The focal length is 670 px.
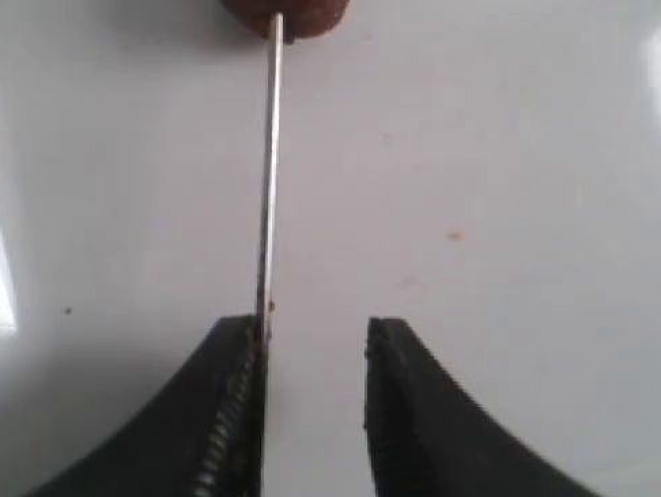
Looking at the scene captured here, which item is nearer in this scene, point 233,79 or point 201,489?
point 201,489

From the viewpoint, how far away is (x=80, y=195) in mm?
131

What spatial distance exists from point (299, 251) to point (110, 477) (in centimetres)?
7.5

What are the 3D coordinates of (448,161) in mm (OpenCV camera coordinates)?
(26, -19, 146)

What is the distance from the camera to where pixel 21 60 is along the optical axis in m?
0.13

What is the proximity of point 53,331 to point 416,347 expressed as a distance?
72 millimetres

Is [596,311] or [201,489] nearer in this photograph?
[201,489]

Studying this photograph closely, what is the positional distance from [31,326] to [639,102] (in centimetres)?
13.9

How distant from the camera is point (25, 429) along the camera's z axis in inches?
5.03

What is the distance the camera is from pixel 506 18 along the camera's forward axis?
0.15 m

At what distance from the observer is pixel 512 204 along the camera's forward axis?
0.15m

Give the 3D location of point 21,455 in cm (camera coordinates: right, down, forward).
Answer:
(-5.7, 3.8, 12.7)

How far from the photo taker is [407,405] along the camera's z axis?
9.0 cm

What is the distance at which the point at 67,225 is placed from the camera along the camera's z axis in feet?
0.43

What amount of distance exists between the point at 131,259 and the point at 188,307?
0.049 ft

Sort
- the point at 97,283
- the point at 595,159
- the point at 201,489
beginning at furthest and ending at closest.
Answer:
the point at 595,159 → the point at 97,283 → the point at 201,489

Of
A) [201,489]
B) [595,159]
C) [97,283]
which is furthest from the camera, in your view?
[595,159]

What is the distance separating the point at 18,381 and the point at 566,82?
13.0 cm

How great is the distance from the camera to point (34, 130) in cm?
12.9

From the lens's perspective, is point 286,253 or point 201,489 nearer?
point 201,489

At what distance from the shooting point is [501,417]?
151mm

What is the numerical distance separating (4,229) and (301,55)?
68mm

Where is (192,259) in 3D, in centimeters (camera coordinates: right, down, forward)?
(-2.8, 0.2, 13.6)
